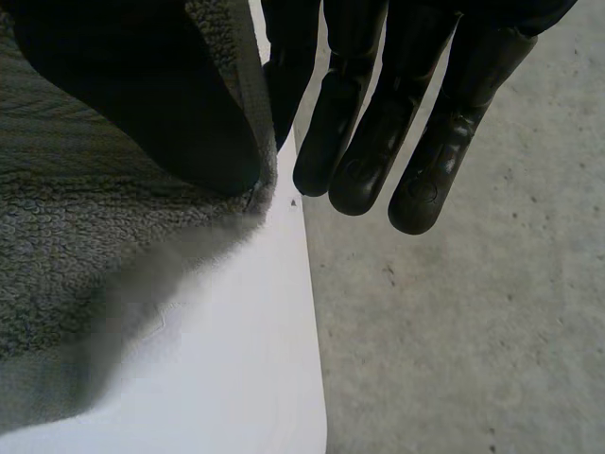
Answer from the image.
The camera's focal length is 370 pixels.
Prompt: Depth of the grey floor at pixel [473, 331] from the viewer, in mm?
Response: Around 467 mm.

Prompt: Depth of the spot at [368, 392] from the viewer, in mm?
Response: Its depth is about 508 mm.

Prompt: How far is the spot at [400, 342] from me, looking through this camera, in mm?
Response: It's 494 mm away.

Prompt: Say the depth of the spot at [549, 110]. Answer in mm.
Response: Roughly 432 mm.

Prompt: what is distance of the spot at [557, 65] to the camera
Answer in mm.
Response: The depth is 428 mm.

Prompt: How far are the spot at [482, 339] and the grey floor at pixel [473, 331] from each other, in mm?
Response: About 14 mm apart.

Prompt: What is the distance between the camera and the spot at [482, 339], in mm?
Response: Roughly 464 mm from the viewpoint.

